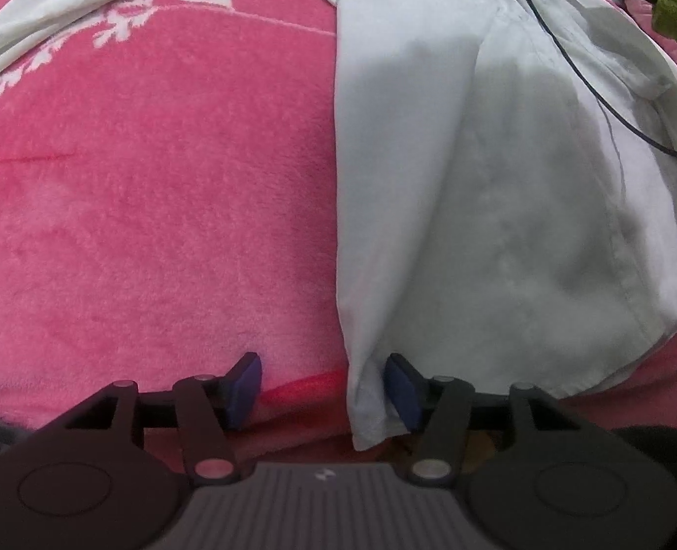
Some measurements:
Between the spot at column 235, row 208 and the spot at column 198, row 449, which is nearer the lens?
the spot at column 198, row 449
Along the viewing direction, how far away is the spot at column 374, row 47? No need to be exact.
about 16 centimeters
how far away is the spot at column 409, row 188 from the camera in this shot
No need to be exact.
about 14 centimeters
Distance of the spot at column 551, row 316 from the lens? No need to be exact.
about 15 centimeters
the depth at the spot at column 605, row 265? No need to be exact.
about 15 centimeters
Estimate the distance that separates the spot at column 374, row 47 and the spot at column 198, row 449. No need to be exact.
about 18 centimeters
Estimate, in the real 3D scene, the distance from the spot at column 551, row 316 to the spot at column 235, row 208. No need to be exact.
about 15 centimeters
